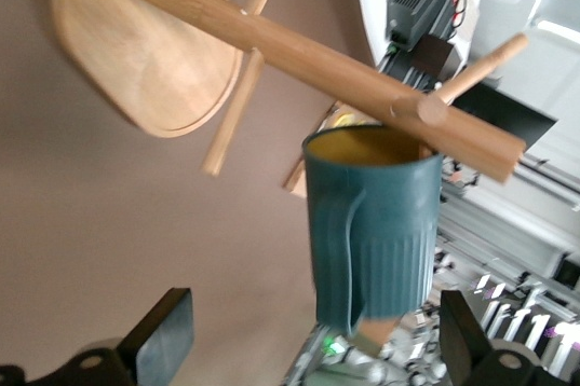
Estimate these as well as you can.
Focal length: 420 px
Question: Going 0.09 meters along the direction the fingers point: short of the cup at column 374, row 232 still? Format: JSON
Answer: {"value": false}

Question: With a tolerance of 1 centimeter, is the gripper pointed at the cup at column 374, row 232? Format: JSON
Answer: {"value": false}

